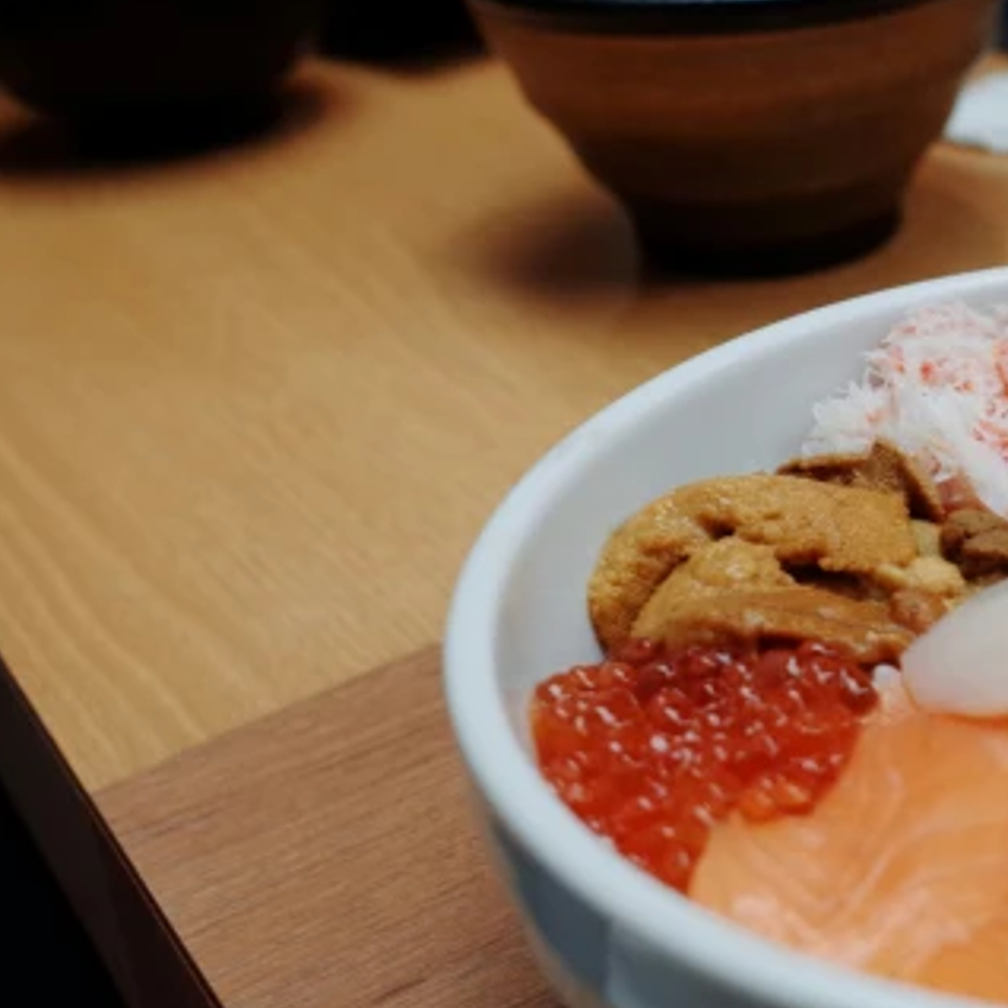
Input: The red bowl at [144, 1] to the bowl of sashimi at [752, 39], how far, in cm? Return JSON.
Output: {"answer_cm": 23.1}
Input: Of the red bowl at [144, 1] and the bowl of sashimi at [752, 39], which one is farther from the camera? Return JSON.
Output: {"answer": "red bowl"}
